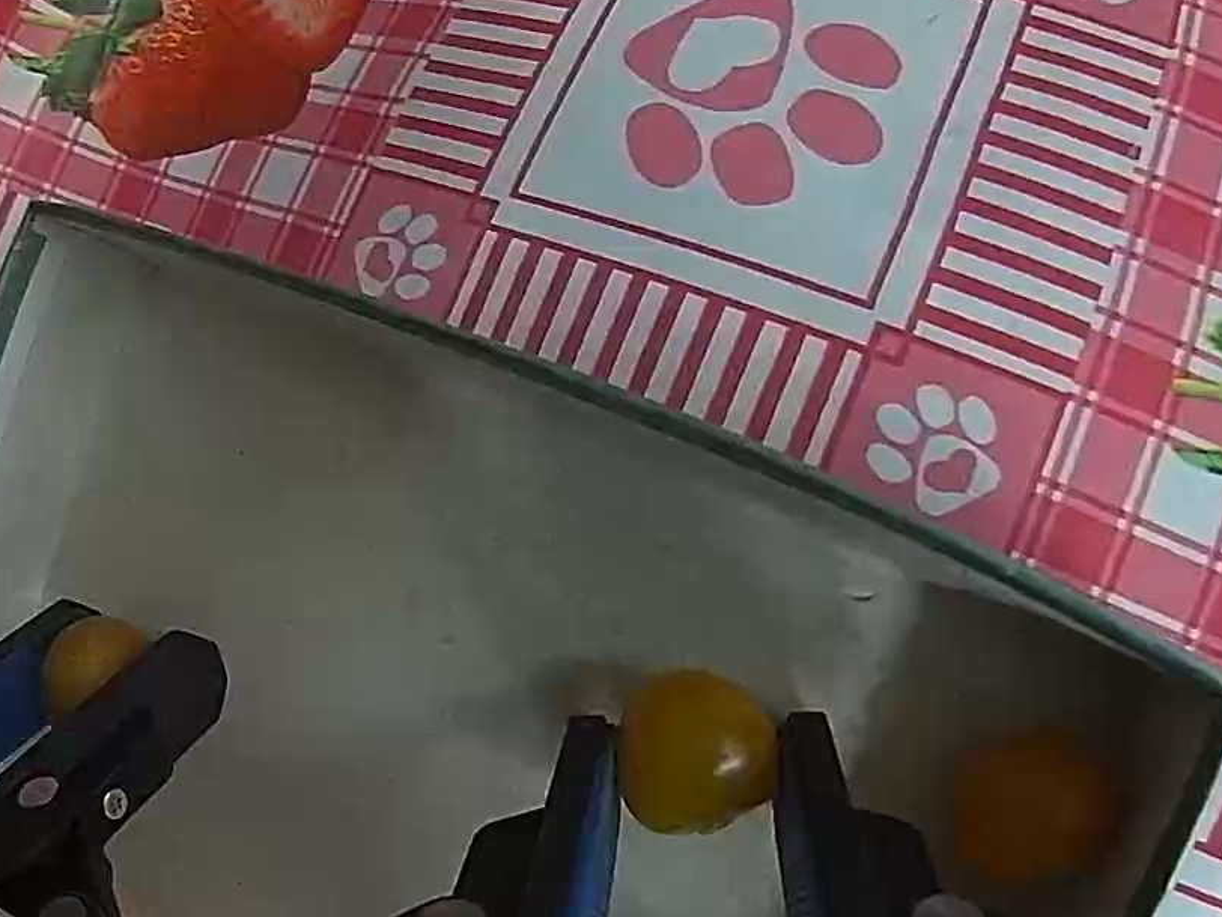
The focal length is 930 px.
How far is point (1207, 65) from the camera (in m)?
0.122
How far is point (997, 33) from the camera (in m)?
0.132
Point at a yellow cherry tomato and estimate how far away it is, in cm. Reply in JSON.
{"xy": [700, 752], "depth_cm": 11.1}
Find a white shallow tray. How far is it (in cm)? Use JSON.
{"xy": [425, 548], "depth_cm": 14.4}
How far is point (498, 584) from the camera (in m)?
0.140
